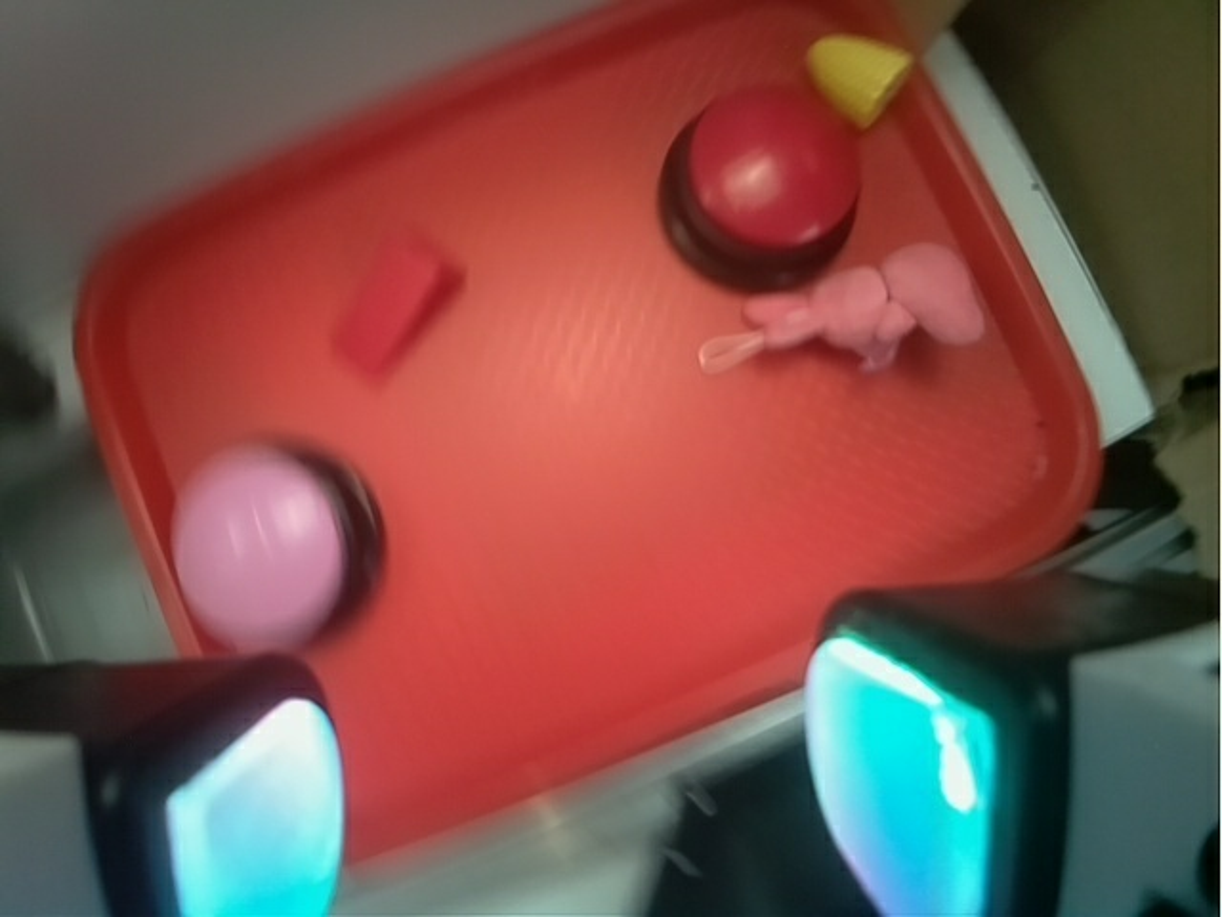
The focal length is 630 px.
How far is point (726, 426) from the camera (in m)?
0.28
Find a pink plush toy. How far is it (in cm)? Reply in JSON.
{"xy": [863, 310], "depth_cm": 24.9}
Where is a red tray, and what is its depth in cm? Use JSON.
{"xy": [625, 533], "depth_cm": 27.4}
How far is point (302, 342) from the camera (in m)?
0.28
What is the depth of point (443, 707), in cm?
26.9
